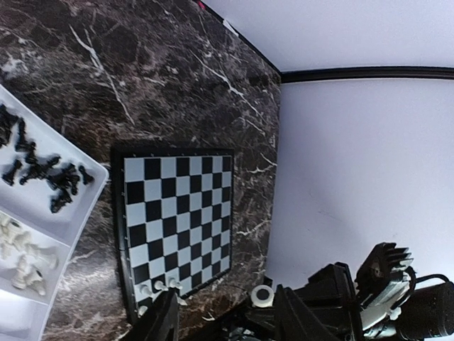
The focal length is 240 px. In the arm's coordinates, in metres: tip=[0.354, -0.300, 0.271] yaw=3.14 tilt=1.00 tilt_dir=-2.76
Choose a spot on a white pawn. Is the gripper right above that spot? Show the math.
White pawn: pixel (21, 284)
Spot straight below the gripper: (226, 300)
Error right in the image ≈ -0.061 m
Error up in the image ≈ -0.078 m (as if seen from straight overhead; perspective puts the point's pixel above the landing spot)
Image right, in the arm's axes = (cos(yaw), sin(yaw)) = (cos(3.14), sin(3.14)) = (-1.000, 0.002)
Image up, in the arm's axes = (-sin(yaw), cos(yaw)) = (-0.002, -1.000)
Move = error right · image right + error up · image up = -0.061 · (-1.000, 0.002) + (-0.078) · (-0.002, -1.000) = (0.061, 0.078) m
Goal = tip + move = (0.354, -0.300) + (0.061, 0.078) = (0.415, -0.222) m
Length of the move = √(0.061² + 0.078²) = 0.099 m
Lined up (within 0.02 m)? 0.099 ≥ 0.02, so no
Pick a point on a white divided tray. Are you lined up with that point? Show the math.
White divided tray: pixel (55, 232)
Spot straight below the gripper: (226, 300)
Error right in the image ≈ 0.001 m
Error up in the image ≈ -0.030 m (as if seen from straight overhead; perspective puts the point's pixel above the landing spot)
Image right, in the arm's axes = (cos(yaw), sin(yaw)) = (cos(3.14), sin(3.14)) = (-1.000, 0.002)
Image up, in the arm's axes = (-sin(yaw), cos(yaw)) = (-0.002, -1.000)
Move = error right · image right + error up · image up = 0.001 · (-1.000, 0.002) + (-0.030) · (-0.002, -1.000) = (-0.001, 0.030) m
Goal = tip + move = (0.354, -0.300) + (-0.001, 0.030) = (0.353, -0.270) m
Length of the move = √((-0.001)² + 0.030²) = 0.030 m
Lined up (within 0.02 m)? 0.030 ≥ 0.02, so no
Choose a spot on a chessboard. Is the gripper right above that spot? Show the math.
Chessboard: pixel (172, 193)
Spot straight below the gripper: (226, 300)
Error right in the image ≈ 0.191 m (as if seen from straight overhead; perspective puts the point's pixel left of the landing spot)
Error up in the image ≈ -0.007 m (as if seen from straight overhead; perspective puts the point's pixel above the landing spot)
Image right, in the arm's axes = (cos(yaw), sin(yaw)) = (cos(3.14), sin(3.14)) = (-1.000, 0.002)
Image up, in the arm's axes = (-sin(yaw), cos(yaw)) = (-0.002, -1.000)
Move = error right · image right + error up · image up = 0.191 · (-1.000, 0.002) + (-0.007) · (-0.002, -1.000) = (-0.191, 0.007) m
Goal = tip + move = (0.354, -0.300) + (-0.191, 0.007) = (0.163, -0.293) m
Length of the move = √((-0.191)² + 0.007²) = 0.191 m
Lined up (within 0.02 m)? 0.191 ≥ 0.02, so no
